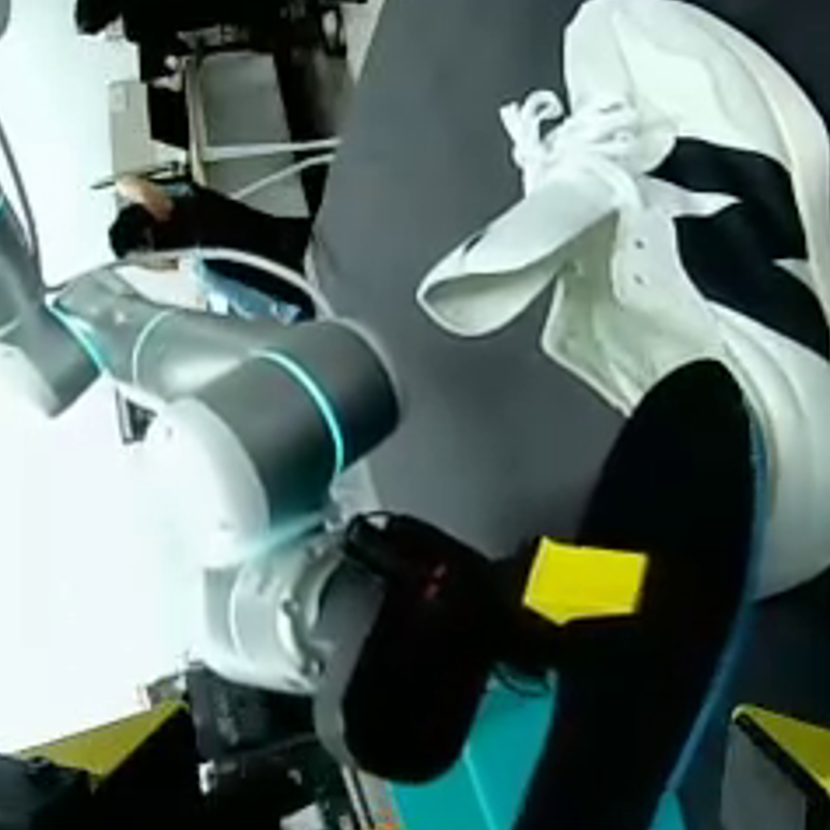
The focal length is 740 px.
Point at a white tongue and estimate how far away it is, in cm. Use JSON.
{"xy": [506, 267], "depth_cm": 24.7}
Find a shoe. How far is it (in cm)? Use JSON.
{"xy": [674, 215], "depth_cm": 26.1}
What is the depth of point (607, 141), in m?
0.280
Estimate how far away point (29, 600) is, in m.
2.768
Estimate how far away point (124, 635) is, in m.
2.865
